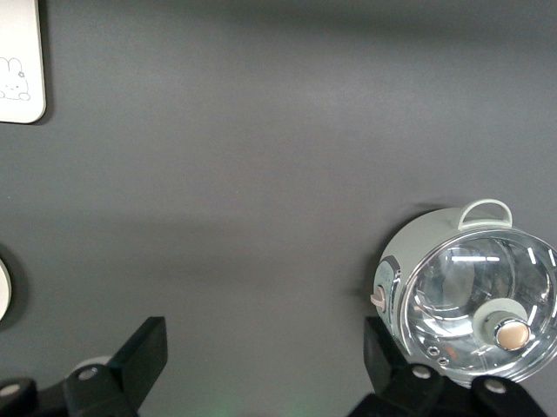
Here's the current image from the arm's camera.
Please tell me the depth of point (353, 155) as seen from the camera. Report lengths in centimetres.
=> 54.7 centimetres
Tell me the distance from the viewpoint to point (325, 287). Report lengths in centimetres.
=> 59.6 centimetres
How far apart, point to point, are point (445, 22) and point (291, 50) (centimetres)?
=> 23.4 centimetres
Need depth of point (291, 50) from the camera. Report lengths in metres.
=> 0.514 metres
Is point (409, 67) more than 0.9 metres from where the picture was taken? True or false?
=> False
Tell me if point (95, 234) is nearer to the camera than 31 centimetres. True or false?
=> False
